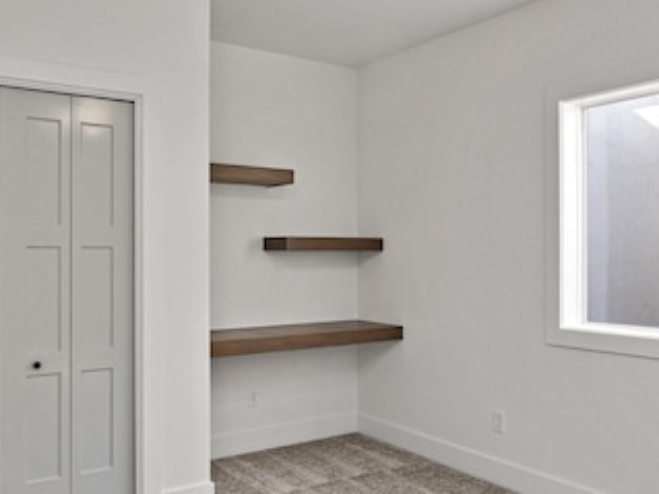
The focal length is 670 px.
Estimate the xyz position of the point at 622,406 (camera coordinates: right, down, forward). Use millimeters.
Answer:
(1404, 763, 3126)

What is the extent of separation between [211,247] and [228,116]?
0.85m

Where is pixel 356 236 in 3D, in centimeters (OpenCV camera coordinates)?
(20, -7, 491)

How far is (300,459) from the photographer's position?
165 inches

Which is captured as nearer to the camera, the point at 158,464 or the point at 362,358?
the point at 158,464

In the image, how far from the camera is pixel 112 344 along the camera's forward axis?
325 centimetres

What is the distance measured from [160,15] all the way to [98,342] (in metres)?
1.62

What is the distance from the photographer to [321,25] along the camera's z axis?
4.00 meters

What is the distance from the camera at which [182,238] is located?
11.1 ft

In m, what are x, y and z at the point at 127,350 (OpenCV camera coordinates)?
(-1.00, 0.51, 3.29)

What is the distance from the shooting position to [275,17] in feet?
12.8

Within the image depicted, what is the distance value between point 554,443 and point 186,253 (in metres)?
2.15

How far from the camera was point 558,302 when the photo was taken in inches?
135

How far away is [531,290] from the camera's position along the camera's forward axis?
11.8 ft

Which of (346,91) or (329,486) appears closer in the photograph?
(329,486)

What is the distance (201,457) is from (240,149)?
203cm

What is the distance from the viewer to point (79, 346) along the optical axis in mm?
3163

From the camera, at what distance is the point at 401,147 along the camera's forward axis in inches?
178

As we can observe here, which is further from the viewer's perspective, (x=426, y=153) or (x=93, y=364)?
(x=426, y=153)

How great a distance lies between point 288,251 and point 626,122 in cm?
218

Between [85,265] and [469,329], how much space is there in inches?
86.2
